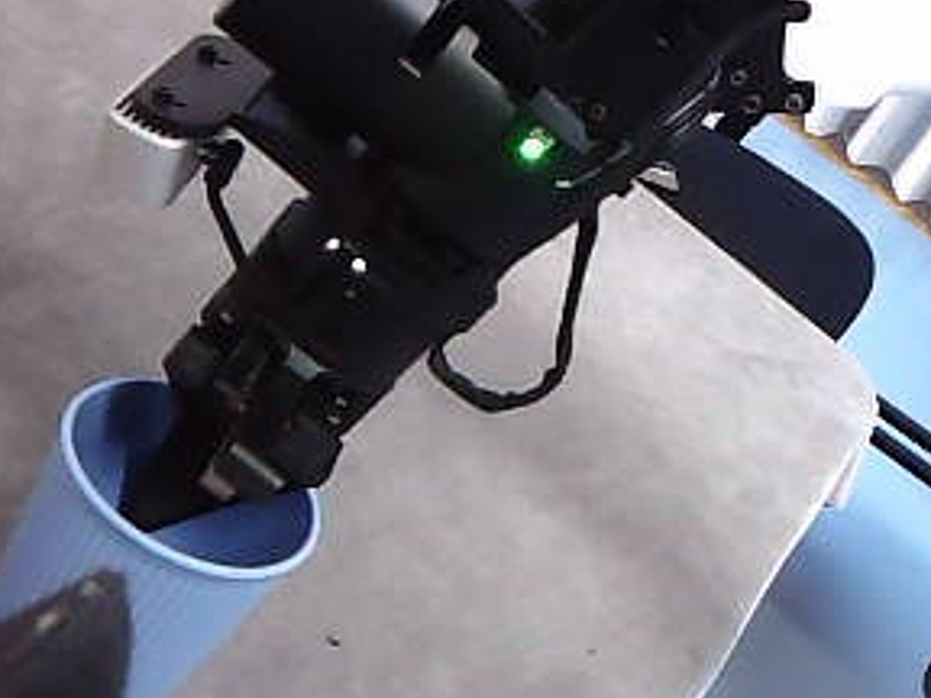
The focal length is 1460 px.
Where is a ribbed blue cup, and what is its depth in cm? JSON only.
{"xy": [195, 573], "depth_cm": 39.6}
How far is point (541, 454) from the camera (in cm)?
73.6
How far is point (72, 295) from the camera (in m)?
0.64
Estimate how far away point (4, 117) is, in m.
0.71
